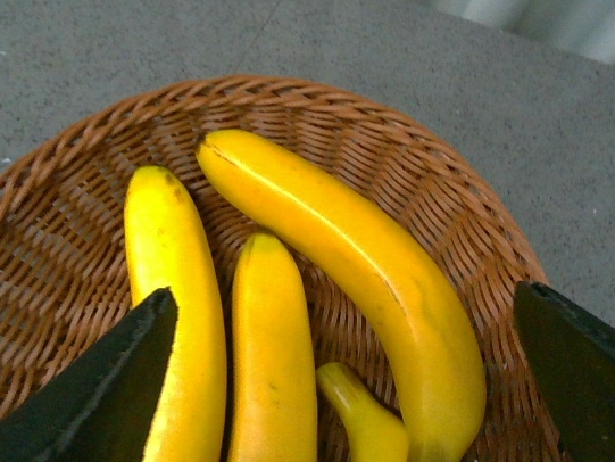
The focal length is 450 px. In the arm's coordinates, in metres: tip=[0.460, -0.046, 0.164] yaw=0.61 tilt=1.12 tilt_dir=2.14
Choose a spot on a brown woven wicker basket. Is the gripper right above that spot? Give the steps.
Brown woven wicker basket: pixel (28, 273)
Where the gripper would land: (287, 389)
Offset right in the picture ≈ -0.120 m
Offset up in the picture ≈ 0.047 m
Picture right, in the arm's axes = (cos(yaw), sin(yaw)) = (cos(0.61), sin(0.61)) = (0.820, 0.573)
Picture up, in the arm's axes = (-sin(yaw), cos(yaw)) = (-0.573, 0.820)
Move = offset right * picture right + offset up * picture up = -0.120 * (0.820, 0.573) + 0.047 * (-0.573, 0.820) = (-0.125, -0.030) m
Target = tip + move = (0.460, -0.046) + (-0.125, -0.030) = (0.335, -0.076) m
Distance to move = sqrt((-0.125)^2 + (-0.030)^2) = 0.129 m
Lined up (within 0.02 m)? 0.129 >= 0.02, so no
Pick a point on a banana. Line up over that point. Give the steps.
Banana: pixel (413, 308)
Where the gripper would land: (287, 389)
Offset right in the picture ≈ 0.053 m
Offset up in the picture ≈ 0.032 m
Picture right, in the arm's axes = (cos(yaw), sin(yaw)) = (cos(0.61), sin(0.61)) = (0.820, 0.573)
Picture up, in the arm's axes = (-sin(yaw), cos(yaw)) = (-0.573, 0.820)
Move = offset right * picture right + offset up * picture up = 0.053 * (0.820, 0.573) + 0.032 * (-0.573, 0.820) = (0.025, 0.057) m
Target = tip + move = (0.460, -0.046) + (0.025, 0.057) = (0.485, 0.011) m
Distance to move = sqrt(0.025^2 + 0.057^2) = 0.062 m
Lined up before the move (within 0.02 m)? 0.062 >= 0.02, so no
